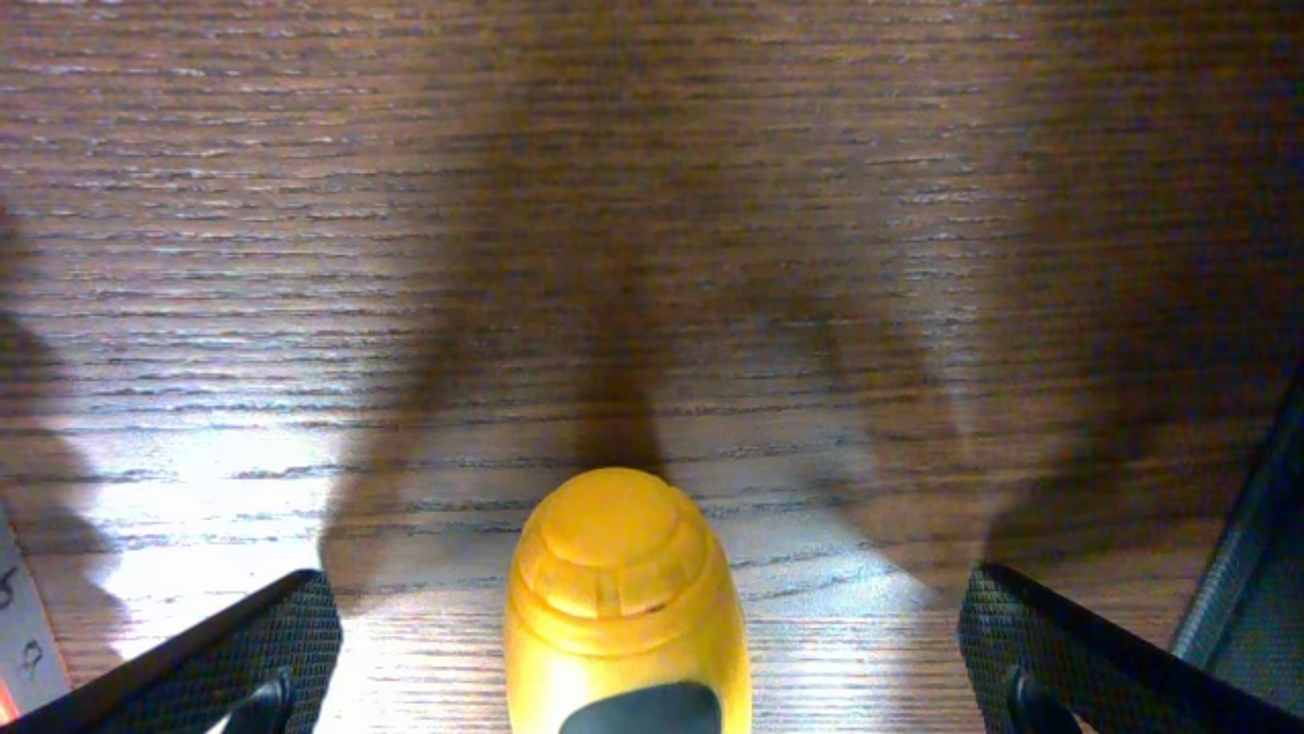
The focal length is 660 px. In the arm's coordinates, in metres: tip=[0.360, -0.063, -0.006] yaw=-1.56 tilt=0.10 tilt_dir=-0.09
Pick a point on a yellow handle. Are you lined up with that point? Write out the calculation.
Yellow handle: pixel (618, 582)
Where the gripper would land: (648, 580)
Gap right in the image ≈ -0.004 m
Gap up in the image ≈ 0.021 m
Image right, in the arm's axes = (cos(yaw), sin(yaw)) = (cos(-1.56), sin(-1.56)) = (0.011, -1.000)
Image up, in the arm's axes = (-sin(yaw), cos(yaw)) = (1.000, 0.011)
Move = gap right × image right + gap up × image up = -0.004 × (0.011, -1.000) + 0.021 × (1.000, 0.011) = (0.021, 0.004) m
Target = tip + move = (0.360, -0.063) + (0.021, 0.004) = (0.381, -0.059) m
Distance to move = √(0.021² + 0.004²) = 0.021 m
Lined up (within 0.02 m)? 0.021 ≥ 0.02, so no
